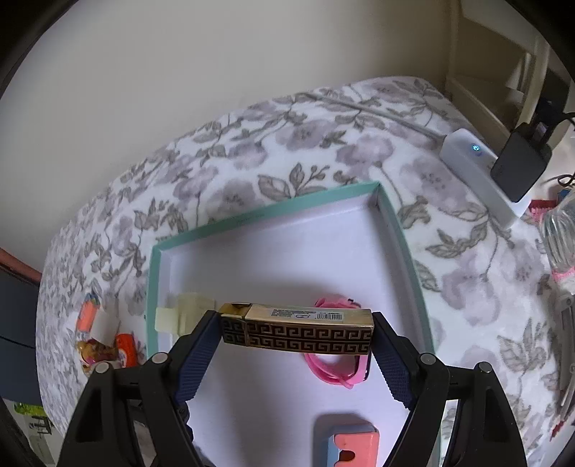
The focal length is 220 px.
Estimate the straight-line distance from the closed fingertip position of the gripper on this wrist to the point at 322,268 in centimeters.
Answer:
6.0

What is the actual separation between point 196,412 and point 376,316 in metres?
0.186

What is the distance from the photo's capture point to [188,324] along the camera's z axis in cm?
15.7

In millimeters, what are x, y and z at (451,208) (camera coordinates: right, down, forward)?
(153, -42, 168)

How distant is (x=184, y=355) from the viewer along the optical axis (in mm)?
72

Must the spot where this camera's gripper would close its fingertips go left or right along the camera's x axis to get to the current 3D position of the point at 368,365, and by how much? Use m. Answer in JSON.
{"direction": "right", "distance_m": 0.050}

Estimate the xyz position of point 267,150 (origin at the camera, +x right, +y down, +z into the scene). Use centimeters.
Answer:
(-3.0, -12.6, 25.0)

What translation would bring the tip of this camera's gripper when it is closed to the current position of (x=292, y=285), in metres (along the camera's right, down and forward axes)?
(0.000, -0.010, 0.050)

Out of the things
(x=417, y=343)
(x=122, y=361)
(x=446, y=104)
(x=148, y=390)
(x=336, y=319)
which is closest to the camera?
(x=148, y=390)

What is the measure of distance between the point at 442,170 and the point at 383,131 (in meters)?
0.085

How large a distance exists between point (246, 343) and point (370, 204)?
15.1 centimetres

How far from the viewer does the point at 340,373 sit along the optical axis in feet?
0.447

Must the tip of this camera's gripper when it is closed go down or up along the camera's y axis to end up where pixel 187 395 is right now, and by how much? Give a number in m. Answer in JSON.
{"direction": "down", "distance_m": 0.017}

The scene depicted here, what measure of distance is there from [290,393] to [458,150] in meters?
0.274

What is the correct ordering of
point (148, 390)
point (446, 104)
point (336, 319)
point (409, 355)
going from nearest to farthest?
point (148, 390), point (409, 355), point (336, 319), point (446, 104)

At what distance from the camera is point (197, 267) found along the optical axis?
210 millimetres

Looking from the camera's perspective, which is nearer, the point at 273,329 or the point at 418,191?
the point at 273,329

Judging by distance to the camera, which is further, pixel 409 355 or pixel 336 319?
pixel 336 319

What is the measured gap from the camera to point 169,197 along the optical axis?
26.9cm

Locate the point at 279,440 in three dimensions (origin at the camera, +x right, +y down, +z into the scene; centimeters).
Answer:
(-1.0, 15.2, 13.1)

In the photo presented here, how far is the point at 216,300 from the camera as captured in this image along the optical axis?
191 mm

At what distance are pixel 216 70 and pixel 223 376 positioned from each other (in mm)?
418

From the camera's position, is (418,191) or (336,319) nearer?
(336,319)

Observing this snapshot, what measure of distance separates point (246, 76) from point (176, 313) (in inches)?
14.12

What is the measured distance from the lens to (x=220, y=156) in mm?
270

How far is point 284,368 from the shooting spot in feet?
0.510

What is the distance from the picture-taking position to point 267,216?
0.191 metres
